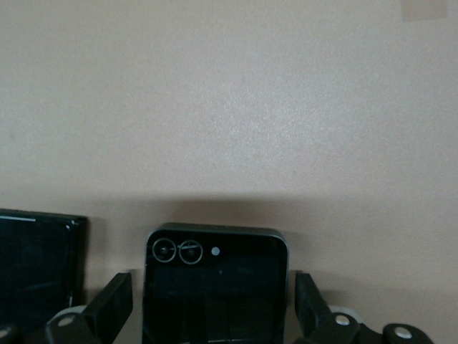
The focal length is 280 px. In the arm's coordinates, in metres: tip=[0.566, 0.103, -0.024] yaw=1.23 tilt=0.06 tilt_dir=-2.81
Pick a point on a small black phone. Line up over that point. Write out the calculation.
Small black phone: pixel (215, 287)
Where the gripper would land: (213, 280)
Error right in the image ≈ 0.004 m
Error up in the image ≈ 0.006 m, ignoring height (the point only appears below the landing spot because of the viewpoint)
Image right, in the arm's axes = (cos(yaw), sin(yaw)) = (cos(1.23), sin(1.23)) = (0.334, 0.942)
Image up, in the arm's axes = (-sin(yaw), cos(yaw)) = (-0.942, 0.334)
Move = error right × image right + error up × image up = 0.004 × (0.334, 0.942) + 0.006 × (-0.942, 0.334) = (-0.004, 0.006) m
Goal = tip + move = (0.566, 0.103) + (-0.004, 0.006) = (0.562, 0.109) m
Distance to move = √((-0.004)² + 0.006²) = 0.007 m
Lined up to begin with (within 0.02 m)? 0.007 < 0.02, so yes
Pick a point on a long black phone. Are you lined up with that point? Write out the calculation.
Long black phone: pixel (39, 269)
Where the gripper would land: (213, 280)
Error right in the image ≈ -0.087 m
Error up in the image ≈ 0.016 m
Image right, in the arm's axes = (cos(yaw), sin(yaw)) = (cos(1.23), sin(1.23)) = (0.334, 0.942)
Image up, in the arm's axes = (-sin(yaw), cos(yaw)) = (-0.942, 0.334)
Move = error right × image right + error up × image up = -0.087 × (0.334, 0.942) + 0.016 × (-0.942, 0.334) = (-0.044, -0.077) m
Goal = tip + move = (0.566, 0.103) + (-0.044, -0.077) = (0.522, 0.026) m
Distance to move = √((-0.044)² + (-0.077)²) = 0.089 m
Lined up (within 0.02 m)? 0.089 ≥ 0.02, so no
